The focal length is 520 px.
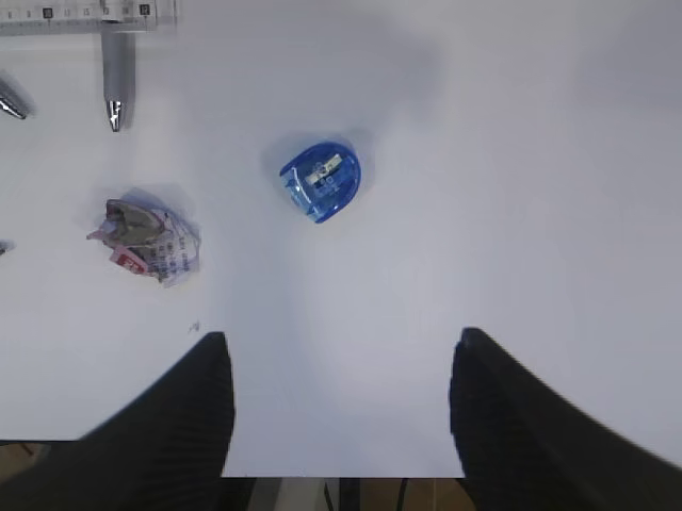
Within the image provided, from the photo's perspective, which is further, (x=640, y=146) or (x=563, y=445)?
(x=640, y=146)

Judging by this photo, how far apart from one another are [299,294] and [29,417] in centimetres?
18.4

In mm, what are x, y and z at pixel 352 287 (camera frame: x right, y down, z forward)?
(5, 30, 300)

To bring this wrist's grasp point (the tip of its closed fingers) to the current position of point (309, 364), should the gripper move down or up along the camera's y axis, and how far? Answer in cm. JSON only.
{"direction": "down", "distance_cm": 5.1}

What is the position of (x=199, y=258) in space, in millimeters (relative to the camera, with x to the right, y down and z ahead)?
(-82, 13, 300)

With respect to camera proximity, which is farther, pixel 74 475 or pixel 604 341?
pixel 604 341

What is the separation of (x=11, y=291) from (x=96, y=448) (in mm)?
283

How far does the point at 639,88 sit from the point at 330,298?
198mm

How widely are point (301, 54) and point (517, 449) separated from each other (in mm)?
240

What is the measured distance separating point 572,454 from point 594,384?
0.265m

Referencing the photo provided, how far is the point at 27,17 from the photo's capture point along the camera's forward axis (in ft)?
0.901

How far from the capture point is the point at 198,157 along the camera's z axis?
290 mm

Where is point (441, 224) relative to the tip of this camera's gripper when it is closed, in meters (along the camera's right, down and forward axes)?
(0.056, -0.032, 0.170)

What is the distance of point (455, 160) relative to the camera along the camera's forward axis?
28.4cm

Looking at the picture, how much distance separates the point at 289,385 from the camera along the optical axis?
1.023ft

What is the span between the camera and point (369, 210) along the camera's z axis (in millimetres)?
291

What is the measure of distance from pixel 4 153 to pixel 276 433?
0.732 feet

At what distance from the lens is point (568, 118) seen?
278 millimetres

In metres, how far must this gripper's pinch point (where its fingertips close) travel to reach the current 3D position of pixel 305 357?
0.194

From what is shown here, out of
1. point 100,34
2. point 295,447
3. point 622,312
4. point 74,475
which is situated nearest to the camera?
point 74,475

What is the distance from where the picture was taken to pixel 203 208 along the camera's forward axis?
29.5 centimetres

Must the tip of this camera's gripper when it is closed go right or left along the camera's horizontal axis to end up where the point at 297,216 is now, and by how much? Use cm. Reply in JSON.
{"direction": "left", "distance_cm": 2.4}

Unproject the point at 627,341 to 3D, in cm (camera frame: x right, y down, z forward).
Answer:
(16.0, 6.0, 29.8)

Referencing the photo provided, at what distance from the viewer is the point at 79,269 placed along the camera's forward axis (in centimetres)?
30.4

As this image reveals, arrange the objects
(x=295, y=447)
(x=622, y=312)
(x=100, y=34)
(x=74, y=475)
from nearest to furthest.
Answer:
1. (x=74, y=475)
2. (x=100, y=34)
3. (x=622, y=312)
4. (x=295, y=447)

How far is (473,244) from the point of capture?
0.292 meters

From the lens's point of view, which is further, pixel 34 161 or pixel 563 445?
pixel 34 161
